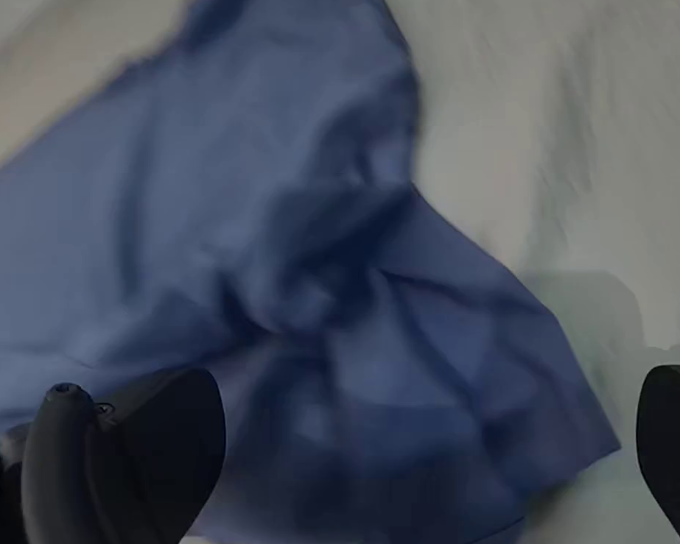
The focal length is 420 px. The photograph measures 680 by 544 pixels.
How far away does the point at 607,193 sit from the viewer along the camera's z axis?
140 millimetres

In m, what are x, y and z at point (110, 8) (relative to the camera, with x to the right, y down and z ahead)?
(-0.401, -0.387, 0.533)

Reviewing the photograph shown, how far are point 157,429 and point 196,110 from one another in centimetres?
22.6

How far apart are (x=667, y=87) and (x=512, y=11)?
4.16 inches

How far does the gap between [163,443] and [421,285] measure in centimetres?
13.0

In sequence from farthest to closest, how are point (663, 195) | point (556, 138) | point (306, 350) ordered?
point (306, 350) → point (556, 138) → point (663, 195)

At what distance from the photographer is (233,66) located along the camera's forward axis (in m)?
0.26

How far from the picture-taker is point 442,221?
0.17 metres

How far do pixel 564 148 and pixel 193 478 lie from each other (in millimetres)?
181

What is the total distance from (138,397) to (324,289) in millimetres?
104

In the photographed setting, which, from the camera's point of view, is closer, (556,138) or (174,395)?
(174,395)

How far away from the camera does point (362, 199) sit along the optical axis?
0.627ft

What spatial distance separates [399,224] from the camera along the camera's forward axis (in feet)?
0.60

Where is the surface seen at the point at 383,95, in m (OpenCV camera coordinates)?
(0.020, -0.089, 0.199)

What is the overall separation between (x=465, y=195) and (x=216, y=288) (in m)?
0.14

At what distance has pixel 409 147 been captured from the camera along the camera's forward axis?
191 mm

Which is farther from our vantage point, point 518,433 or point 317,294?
point 317,294

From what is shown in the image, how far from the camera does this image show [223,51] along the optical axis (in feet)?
0.87

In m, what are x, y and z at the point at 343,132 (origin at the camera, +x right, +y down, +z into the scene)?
(0.001, -0.070, 0.204)

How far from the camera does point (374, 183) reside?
192mm

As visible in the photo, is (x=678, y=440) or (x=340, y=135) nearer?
(x=678, y=440)

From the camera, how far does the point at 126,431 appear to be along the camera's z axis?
0.281 ft

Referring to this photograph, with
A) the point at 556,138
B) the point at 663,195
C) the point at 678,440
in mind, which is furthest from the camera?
the point at 556,138
